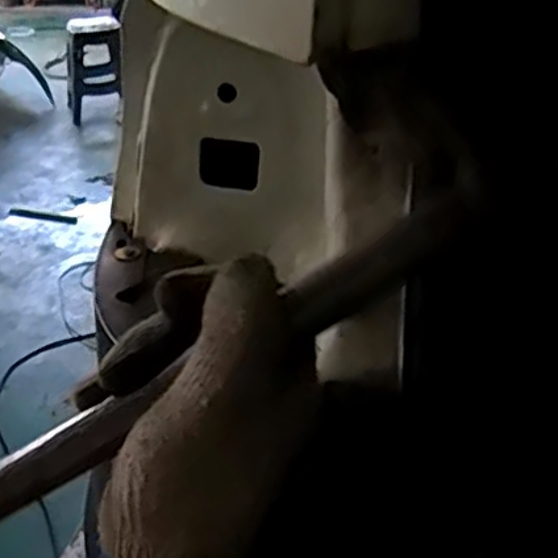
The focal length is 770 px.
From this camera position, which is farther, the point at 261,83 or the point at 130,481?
the point at 261,83

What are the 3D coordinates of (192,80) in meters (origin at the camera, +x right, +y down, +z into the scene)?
(-0.055, -0.122, 0.501)

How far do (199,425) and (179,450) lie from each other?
1.2cm

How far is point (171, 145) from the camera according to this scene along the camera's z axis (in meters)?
0.532

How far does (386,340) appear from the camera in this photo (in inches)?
16.34

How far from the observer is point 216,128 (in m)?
0.521

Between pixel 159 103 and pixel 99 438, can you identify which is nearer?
pixel 99 438

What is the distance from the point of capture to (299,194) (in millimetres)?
528

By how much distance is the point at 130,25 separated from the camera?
0.496 metres

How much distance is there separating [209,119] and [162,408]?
0.273 m

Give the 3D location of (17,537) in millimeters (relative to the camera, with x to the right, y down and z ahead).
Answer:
(-589, 583, 1627)

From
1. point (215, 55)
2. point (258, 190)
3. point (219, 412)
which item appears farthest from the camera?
point (258, 190)

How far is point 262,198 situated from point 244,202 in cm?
1.3

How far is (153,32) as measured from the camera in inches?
19.43

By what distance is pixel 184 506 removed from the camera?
285 millimetres

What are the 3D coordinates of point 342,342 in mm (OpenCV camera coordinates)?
(33, 35, 423)

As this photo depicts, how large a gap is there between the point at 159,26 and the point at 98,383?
0.853 feet

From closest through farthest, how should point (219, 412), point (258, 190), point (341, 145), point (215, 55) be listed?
point (219, 412), point (341, 145), point (215, 55), point (258, 190)

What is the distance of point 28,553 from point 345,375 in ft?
4.750

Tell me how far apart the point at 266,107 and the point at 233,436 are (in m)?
0.272

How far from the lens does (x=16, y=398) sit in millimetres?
2540

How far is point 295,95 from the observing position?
1.633ft

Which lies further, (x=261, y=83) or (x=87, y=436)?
(x=261, y=83)
